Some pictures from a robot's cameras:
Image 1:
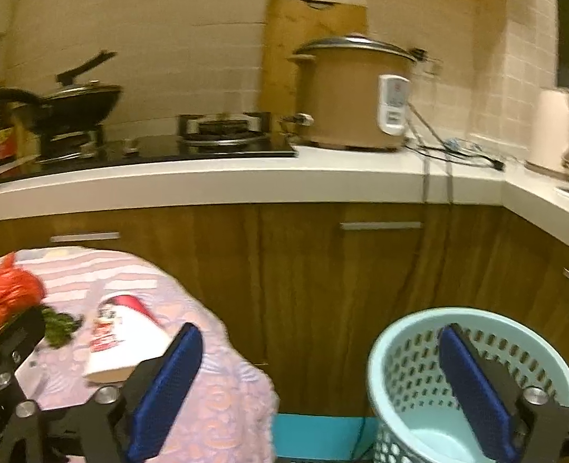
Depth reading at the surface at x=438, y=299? Looking through the camera, the surface at x=438, y=299 is about 23.7 inches away.
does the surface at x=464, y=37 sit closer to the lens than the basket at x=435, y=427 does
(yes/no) no
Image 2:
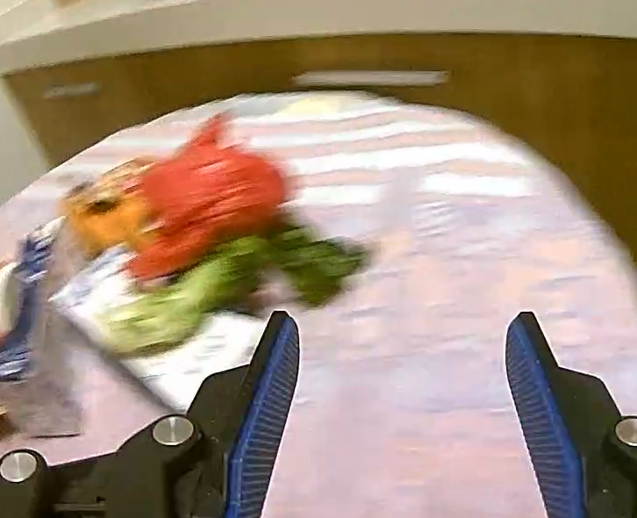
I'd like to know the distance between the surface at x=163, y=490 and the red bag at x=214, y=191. The actual distance between the surface at x=163, y=490 and the red bag at x=214, y=191 is close to 8.5 inches.
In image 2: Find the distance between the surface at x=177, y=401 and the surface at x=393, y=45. The actual distance between the surface at x=177, y=401 and the surface at x=393, y=45 is close to 13.4 inches.
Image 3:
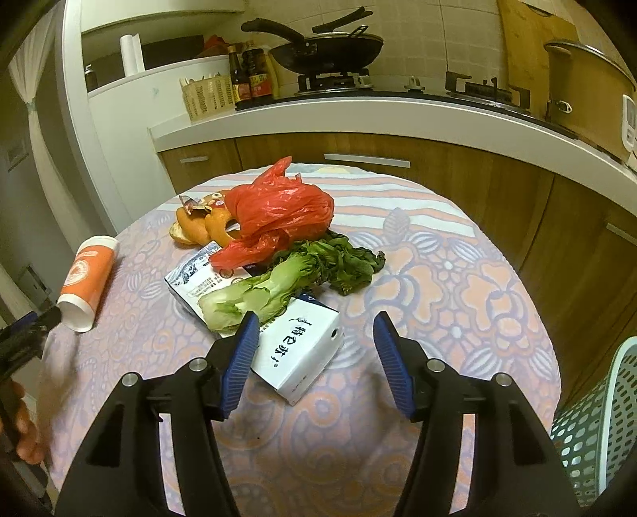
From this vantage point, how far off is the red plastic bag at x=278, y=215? Relative to the camera, the red plastic bag at x=278, y=215 sits at a depth of 6.2 inches.
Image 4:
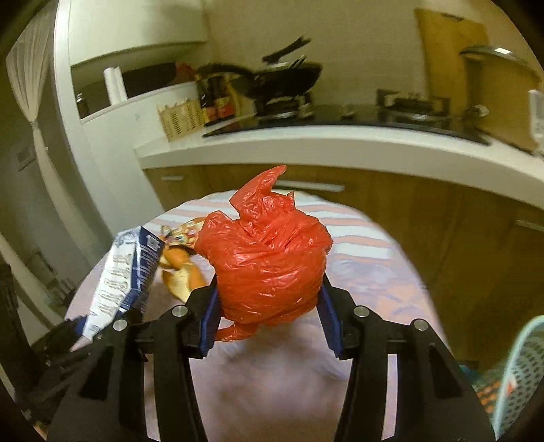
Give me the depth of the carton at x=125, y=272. The carton at x=125, y=272 lies at roughly 6.4 inches from the camera.
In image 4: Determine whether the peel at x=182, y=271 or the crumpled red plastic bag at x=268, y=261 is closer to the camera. Between the peel at x=182, y=271 and the crumpled red plastic bag at x=268, y=261, the one that comes first in depth is the crumpled red plastic bag.
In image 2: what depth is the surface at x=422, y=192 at Relative to the camera, the surface at x=422, y=192 sits at a depth of 13.0 inches.
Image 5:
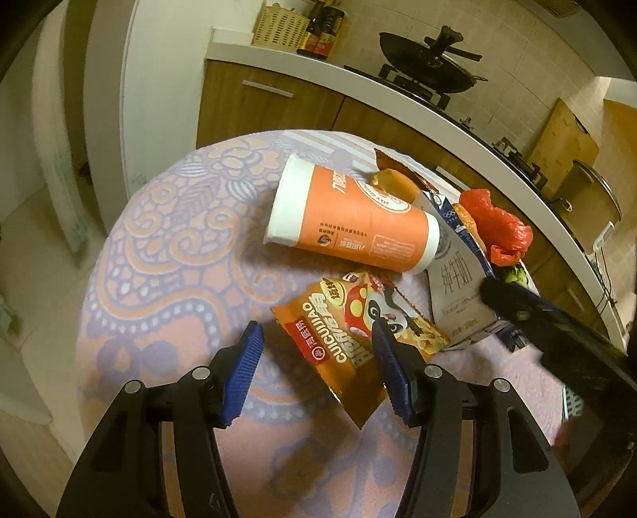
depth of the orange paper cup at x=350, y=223 In this image, the depth of the orange paper cup at x=350, y=223 is roughly 5.6 inches.
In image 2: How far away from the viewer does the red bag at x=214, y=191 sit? The red bag at x=214, y=191 sits 10.8 inches from the camera.
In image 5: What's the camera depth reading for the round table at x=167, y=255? The depth of the round table at x=167, y=255 is 5.3 inches.
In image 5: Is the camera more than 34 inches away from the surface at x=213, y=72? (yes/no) no
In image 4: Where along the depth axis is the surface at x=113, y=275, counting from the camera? Looking through the camera, the surface at x=113, y=275 is about 6.4 inches away.
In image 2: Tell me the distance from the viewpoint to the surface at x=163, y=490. The distance from the camera to the surface at x=163, y=490 is 2.8 inches.
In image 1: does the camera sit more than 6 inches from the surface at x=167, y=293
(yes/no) yes
